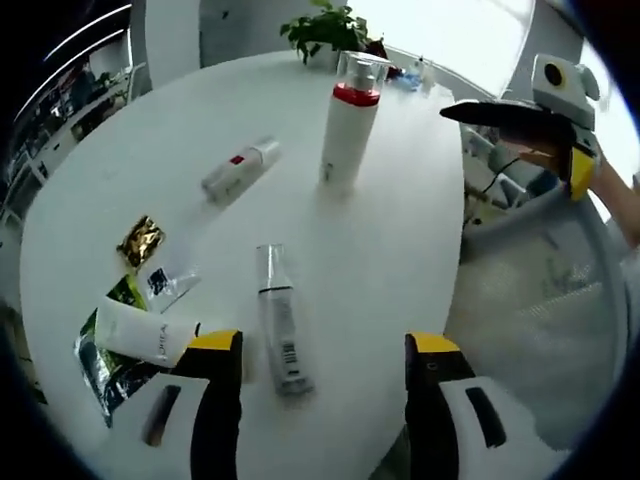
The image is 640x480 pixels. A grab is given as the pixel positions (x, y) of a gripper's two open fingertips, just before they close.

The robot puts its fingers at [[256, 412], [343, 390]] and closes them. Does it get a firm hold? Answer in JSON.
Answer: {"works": false, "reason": "slips"}

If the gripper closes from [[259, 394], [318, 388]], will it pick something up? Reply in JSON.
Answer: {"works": false, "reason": "off_balance"}

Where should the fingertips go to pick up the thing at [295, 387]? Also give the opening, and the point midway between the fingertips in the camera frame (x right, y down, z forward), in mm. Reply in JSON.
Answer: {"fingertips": [[251, 322], [308, 313]], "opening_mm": 49, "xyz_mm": [-37, 66, 165]}

